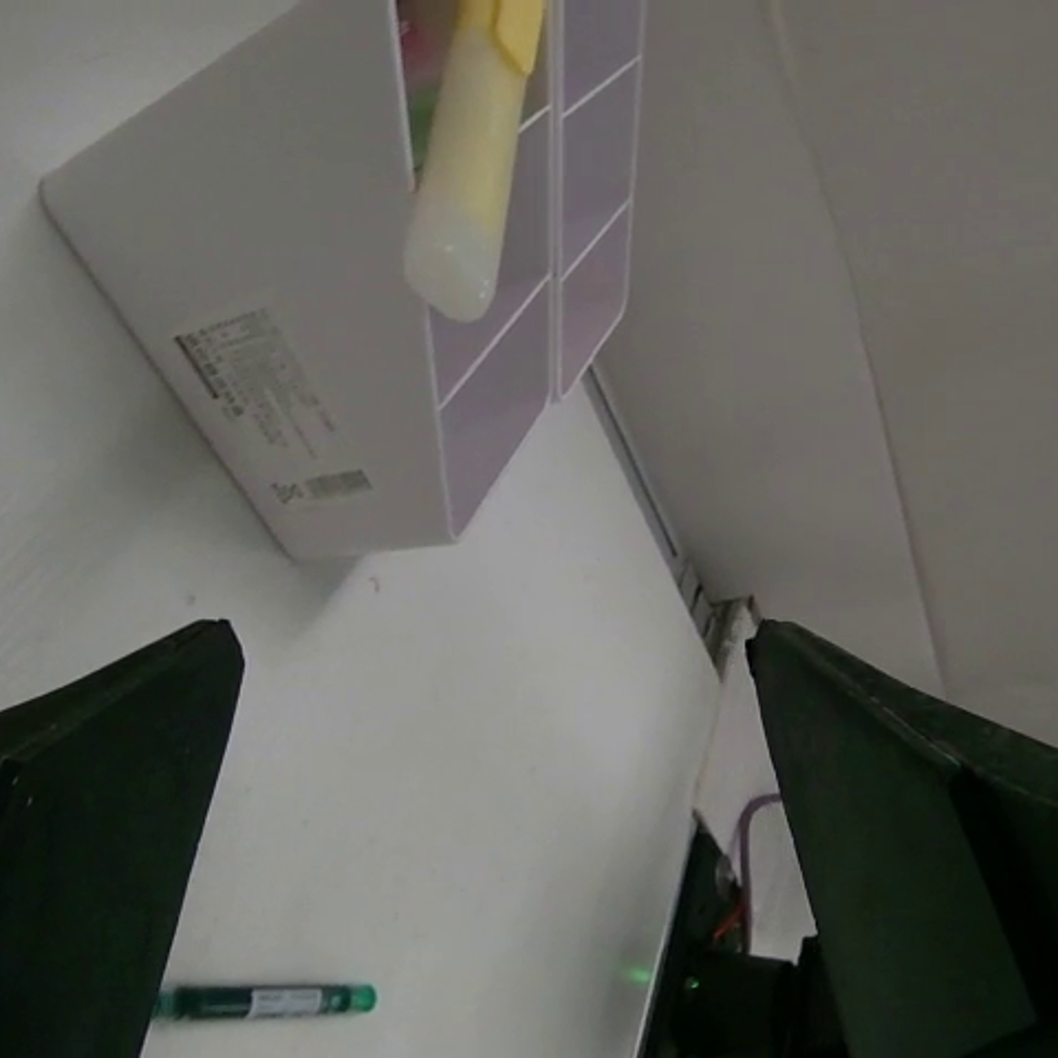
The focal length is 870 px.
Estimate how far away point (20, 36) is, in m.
0.24
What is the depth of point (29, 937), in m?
0.09
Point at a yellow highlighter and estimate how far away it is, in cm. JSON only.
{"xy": [466, 181], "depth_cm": 19.3}
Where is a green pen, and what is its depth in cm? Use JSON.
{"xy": [217, 1001], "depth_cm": 25.1}
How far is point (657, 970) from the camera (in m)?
0.51
